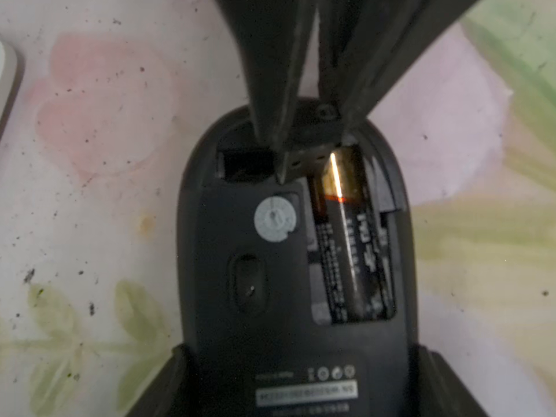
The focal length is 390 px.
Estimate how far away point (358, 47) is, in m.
0.07
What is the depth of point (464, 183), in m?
0.12
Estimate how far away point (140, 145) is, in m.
0.14
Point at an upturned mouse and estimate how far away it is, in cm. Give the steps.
Pixel: (297, 299)
Edges: (180, 312), (416, 306)
Size in the image = √((416 - 180)² + (312 - 306)²) = 236 px
Real size ≈ 5.6 cm
Distance from the camera = focal length · real size / size in the image = 390 · 5.6 / 236 = 9.3 cm
